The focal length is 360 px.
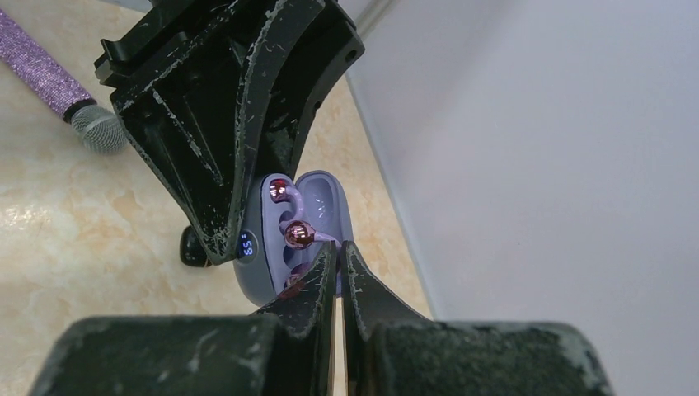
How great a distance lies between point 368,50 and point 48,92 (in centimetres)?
59.2

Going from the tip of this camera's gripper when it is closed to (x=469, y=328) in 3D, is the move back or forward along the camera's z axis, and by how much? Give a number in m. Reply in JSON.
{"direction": "back", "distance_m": 0.116}

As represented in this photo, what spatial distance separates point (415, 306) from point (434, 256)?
0.346ft

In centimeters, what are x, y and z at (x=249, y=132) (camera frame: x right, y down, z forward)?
(-4.1, -2.8, 14.6)

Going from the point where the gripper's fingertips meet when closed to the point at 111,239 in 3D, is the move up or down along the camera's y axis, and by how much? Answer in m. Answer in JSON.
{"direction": "down", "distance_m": 0.023}

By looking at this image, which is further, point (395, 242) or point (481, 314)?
point (395, 242)

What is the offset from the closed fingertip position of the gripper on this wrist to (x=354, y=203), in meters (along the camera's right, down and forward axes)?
(0.012, -0.015, 0.505)

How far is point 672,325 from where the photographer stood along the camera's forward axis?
1.430 feet

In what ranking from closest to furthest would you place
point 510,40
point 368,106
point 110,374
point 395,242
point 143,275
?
point 110,374 < point 143,275 < point 510,40 < point 395,242 < point 368,106

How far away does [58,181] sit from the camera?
1.267 ft

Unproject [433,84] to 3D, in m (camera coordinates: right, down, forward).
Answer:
(0.158, -0.220, 0.676)

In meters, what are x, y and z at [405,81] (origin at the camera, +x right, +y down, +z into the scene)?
(0.113, -0.243, 0.725)

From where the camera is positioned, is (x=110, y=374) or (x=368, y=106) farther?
(x=368, y=106)

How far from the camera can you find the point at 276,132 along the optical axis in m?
0.183

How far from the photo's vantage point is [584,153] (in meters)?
0.499

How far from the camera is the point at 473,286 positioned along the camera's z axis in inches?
24.73

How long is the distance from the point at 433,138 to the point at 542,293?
326mm

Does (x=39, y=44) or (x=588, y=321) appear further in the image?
(x=588, y=321)

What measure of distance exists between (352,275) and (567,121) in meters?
0.535

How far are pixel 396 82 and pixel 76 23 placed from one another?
0.536m

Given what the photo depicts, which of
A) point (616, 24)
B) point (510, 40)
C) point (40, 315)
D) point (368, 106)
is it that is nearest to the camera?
point (40, 315)

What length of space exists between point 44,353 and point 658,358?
0.686m

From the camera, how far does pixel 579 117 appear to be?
502 mm

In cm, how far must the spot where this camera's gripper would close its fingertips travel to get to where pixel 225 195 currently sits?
5.6

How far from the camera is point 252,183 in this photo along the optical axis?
0.159 m

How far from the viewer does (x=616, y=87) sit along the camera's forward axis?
469 mm

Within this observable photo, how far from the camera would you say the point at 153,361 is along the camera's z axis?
0.031 metres
